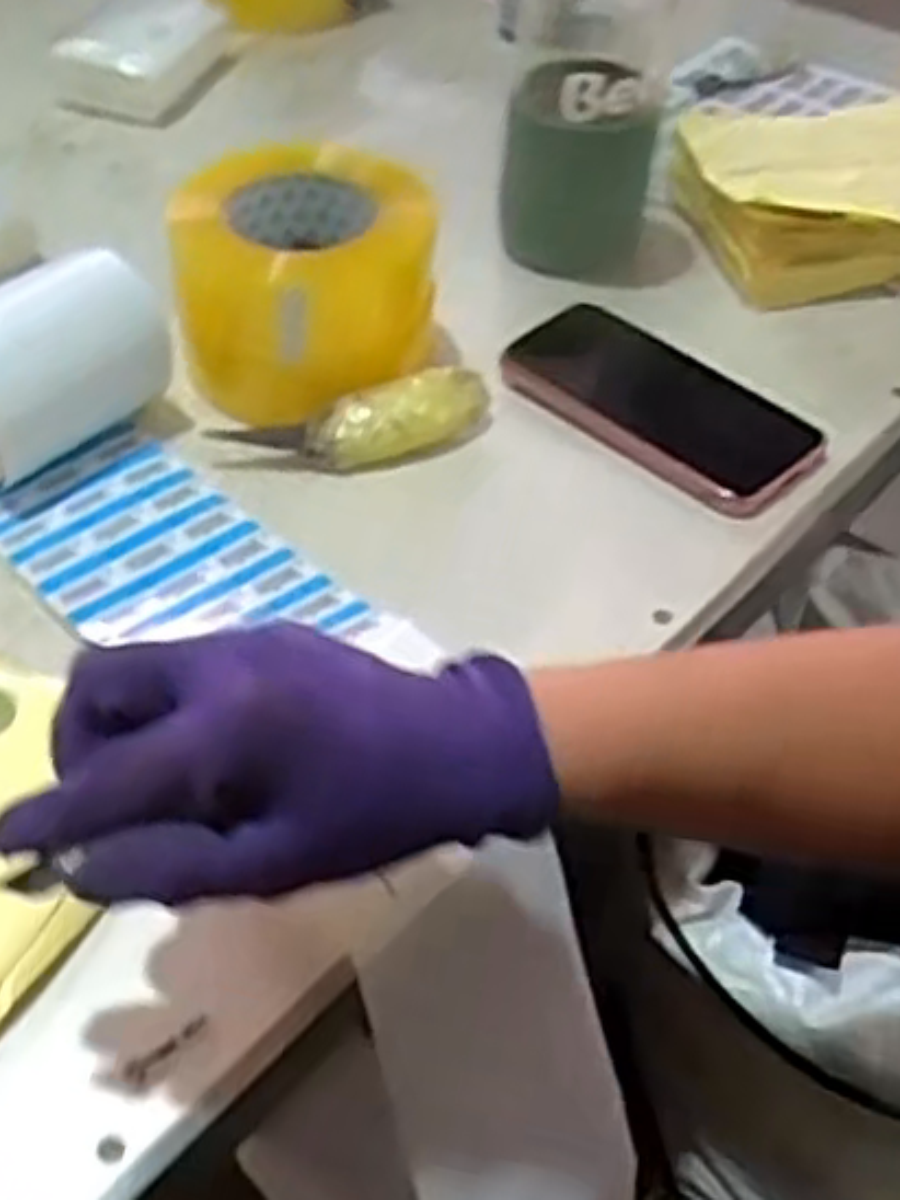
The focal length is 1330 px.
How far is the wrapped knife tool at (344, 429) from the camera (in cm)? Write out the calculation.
Edge pixels: (228, 442), (473, 370)
Physical span across the line of sight ≈ 13.1 cm
Span in the image = √((473 - 228)² + (442 - 370)²) = 255 px
Distance from the camera = focal length × physical span / span in the image = 1330 × 13.1 / 255 = 68.3 cm
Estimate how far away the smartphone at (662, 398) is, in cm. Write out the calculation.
Edge pixels: (523, 333), (795, 484)
Physical span across the line of sight ≈ 16.4 cm
Span in the image = √((795 - 523)² + (484 - 333)²) = 311 px
Distance from the camera = focal length × physical span / span in the image = 1330 × 16.4 / 311 = 70.1 cm
